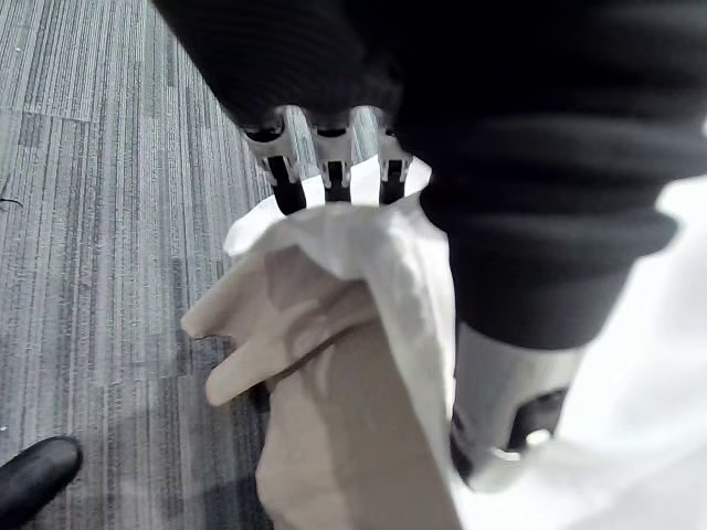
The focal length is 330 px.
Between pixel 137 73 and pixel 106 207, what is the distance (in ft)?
1.116

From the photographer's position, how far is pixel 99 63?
0.686 m

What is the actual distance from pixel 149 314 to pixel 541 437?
62.9 cm

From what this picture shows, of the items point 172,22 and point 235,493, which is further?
point 235,493

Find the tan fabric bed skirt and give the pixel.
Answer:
[343, 431]

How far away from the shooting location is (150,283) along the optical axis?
578 mm

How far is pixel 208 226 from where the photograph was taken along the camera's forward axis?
663 mm

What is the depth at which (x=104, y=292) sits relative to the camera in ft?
1.777

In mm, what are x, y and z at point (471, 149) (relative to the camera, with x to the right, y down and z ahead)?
(18, -20, 54)

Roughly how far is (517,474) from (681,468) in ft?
0.247

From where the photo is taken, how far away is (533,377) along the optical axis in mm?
66

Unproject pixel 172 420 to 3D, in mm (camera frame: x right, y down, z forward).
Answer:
(-298, 230, 523)

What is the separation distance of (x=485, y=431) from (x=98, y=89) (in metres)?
0.902

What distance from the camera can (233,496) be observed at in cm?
52.5

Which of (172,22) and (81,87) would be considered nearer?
(172,22)

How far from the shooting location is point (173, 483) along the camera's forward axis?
49.7 cm

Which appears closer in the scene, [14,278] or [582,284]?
[582,284]

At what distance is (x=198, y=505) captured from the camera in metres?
0.501
